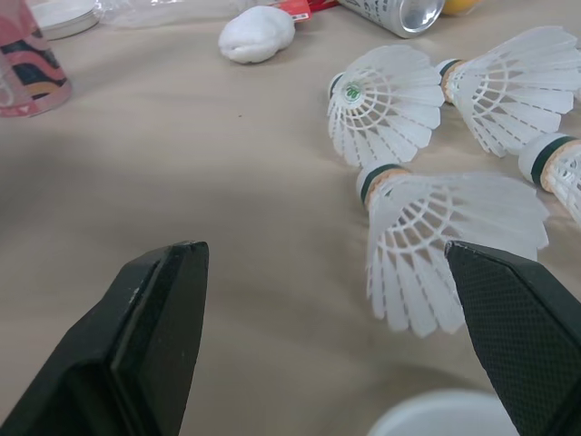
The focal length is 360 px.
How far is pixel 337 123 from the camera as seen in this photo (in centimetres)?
21.7

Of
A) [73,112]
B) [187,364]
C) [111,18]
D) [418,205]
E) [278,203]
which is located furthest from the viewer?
[111,18]

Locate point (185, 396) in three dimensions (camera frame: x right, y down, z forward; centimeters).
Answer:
(-2.3, 3.8, 7.5)

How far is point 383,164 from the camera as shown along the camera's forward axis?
6.74 inches

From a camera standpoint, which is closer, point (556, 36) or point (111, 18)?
point (556, 36)

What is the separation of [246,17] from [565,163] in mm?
269

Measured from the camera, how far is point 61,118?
28.7 cm

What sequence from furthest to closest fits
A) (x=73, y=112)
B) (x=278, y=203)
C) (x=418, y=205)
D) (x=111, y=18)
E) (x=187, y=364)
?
(x=111, y=18)
(x=73, y=112)
(x=278, y=203)
(x=418, y=205)
(x=187, y=364)

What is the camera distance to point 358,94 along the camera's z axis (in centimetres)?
21.4

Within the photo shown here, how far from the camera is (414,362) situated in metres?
0.118

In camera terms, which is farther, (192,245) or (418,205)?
(418,205)

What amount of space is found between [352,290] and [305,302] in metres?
0.020

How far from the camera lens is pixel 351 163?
0.205 metres

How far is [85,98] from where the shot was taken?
12.11 inches

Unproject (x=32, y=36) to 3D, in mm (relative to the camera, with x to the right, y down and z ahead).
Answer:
(-200, -138, 270)

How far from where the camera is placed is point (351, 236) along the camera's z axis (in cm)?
16.4

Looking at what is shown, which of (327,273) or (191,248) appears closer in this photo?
(191,248)

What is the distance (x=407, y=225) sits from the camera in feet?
0.457

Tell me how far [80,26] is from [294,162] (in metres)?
0.402

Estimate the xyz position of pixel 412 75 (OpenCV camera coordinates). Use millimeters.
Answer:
(69, -81, 203)

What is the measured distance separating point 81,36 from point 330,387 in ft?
1.643

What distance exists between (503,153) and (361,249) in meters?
0.107
